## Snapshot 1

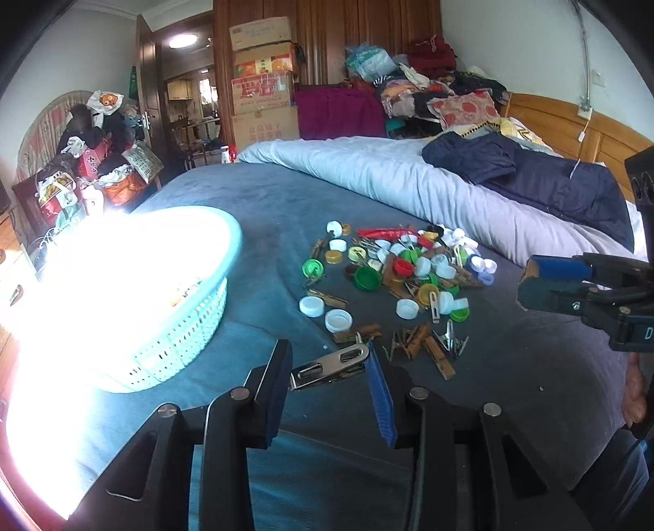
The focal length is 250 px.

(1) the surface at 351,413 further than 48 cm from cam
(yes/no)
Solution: no
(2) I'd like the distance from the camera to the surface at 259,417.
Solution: 7.0 cm
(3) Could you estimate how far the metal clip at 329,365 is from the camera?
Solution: 12.0 cm
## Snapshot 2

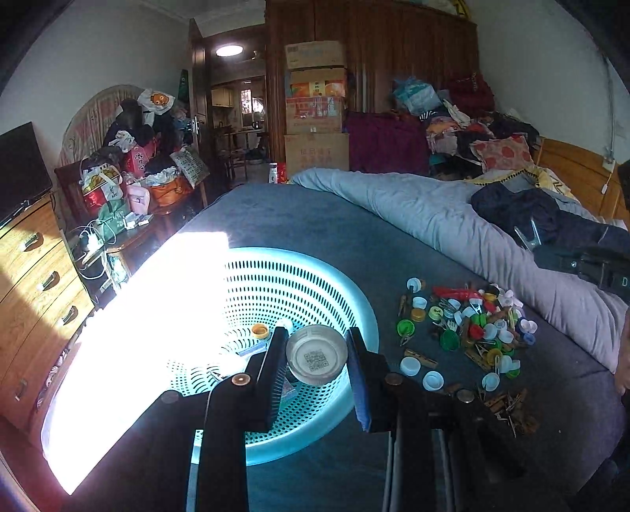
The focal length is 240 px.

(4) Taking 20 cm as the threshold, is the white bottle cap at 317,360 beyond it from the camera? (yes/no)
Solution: no
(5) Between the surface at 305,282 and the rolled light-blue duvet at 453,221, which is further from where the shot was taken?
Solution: the rolled light-blue duvet at 453,221
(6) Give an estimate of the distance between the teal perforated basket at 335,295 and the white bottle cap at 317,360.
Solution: 24.4 cm
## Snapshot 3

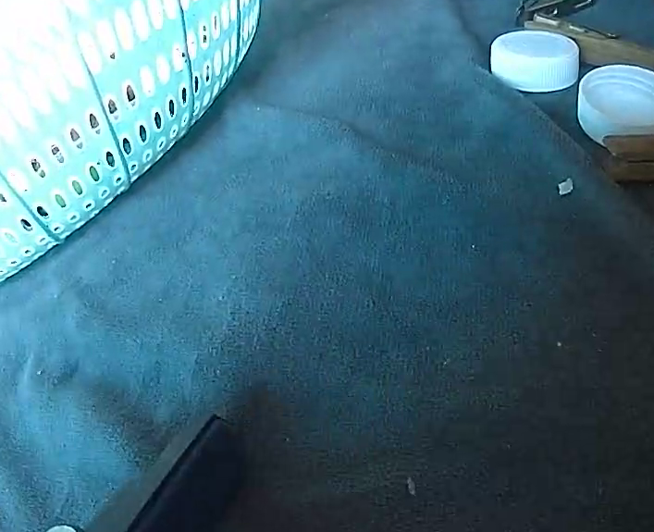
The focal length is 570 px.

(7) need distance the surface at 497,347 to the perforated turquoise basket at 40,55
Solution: 14.1 cm
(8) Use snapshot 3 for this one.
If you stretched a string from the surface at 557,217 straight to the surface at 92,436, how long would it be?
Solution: 13.2 cm
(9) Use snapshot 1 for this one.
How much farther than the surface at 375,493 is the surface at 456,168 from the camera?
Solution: 39.4 cm
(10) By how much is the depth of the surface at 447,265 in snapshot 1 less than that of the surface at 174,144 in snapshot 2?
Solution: 113.0 cm
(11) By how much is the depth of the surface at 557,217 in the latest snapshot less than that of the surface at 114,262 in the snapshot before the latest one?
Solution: 81.0 cm
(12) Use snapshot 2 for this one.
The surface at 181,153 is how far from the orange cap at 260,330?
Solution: 179.5 cm
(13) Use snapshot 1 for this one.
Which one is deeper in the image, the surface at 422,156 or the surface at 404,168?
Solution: the surface at 422,156
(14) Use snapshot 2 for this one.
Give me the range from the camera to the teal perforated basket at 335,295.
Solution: 35.1 cm
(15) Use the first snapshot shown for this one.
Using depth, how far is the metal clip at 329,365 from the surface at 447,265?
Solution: 31.7 cm
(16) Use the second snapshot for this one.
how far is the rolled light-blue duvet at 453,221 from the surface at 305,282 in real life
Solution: 48.7 cm
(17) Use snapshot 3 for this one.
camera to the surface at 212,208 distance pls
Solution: 18.1 cm
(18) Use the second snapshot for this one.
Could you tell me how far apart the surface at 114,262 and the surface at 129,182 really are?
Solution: 54.9 cm
